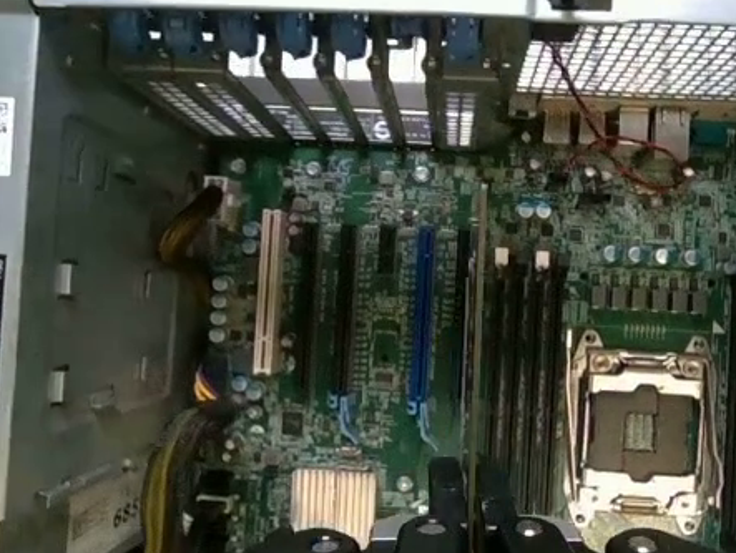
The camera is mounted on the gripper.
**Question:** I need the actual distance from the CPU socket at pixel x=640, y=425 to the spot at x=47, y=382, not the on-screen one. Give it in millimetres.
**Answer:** 272

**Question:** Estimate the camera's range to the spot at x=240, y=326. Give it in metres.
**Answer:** 0.357

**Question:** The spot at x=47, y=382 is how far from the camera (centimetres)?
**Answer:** 23.4

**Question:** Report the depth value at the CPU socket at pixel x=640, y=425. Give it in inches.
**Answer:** 12.9

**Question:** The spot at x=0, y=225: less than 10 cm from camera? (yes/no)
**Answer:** no

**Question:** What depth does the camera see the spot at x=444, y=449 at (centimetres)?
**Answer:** 34.0

